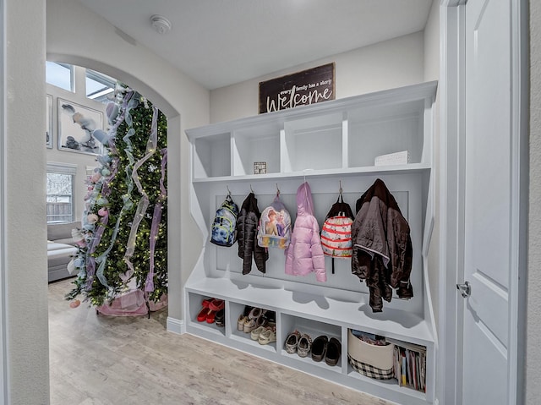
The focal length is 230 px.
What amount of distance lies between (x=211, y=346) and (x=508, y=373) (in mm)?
2029

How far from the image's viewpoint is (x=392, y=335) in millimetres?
1448

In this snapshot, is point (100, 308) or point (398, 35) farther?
point (100, 308)

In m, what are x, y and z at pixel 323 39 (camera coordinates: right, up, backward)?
(0.40, 1.25, -1.76)

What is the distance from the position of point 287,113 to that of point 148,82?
3.91 feet

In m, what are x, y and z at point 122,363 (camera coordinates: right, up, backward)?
(-1.15, -1.24, -1.79)

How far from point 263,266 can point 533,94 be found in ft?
6.22

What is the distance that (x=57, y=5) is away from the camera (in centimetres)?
139

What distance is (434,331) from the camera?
1355 mm

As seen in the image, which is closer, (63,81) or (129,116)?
(129,116)

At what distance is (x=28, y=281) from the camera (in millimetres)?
735

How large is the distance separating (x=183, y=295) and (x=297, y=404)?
133 cm

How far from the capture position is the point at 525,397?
50 cm

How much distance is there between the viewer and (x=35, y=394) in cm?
75

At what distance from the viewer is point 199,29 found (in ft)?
5.52

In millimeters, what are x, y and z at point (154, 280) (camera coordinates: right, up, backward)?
(-1201, -804, -2385)

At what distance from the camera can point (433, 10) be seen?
4.62 ft

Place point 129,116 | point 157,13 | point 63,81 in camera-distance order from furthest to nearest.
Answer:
point 63,81
point 129,116
point 157,13

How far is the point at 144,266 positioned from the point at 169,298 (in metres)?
0.40

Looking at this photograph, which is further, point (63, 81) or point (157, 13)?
point (63, 81)

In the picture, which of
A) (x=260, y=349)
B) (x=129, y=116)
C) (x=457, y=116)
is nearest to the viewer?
(x=457, y=116)

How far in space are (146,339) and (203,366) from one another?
27.7 inches

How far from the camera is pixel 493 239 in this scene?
863 millimetres
